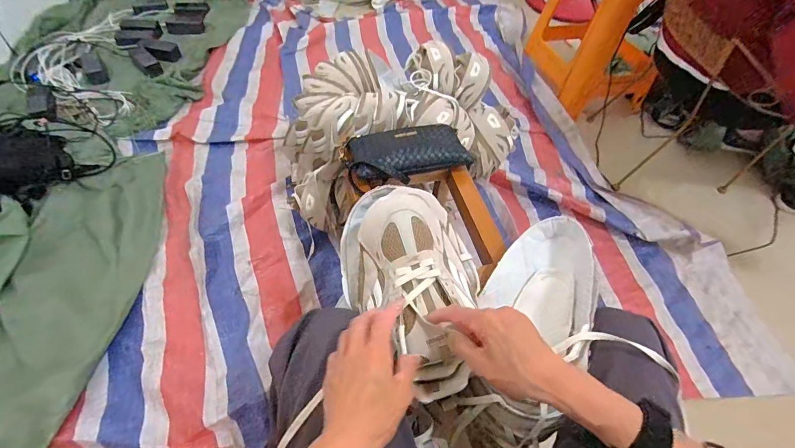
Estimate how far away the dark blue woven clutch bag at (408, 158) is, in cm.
66.7
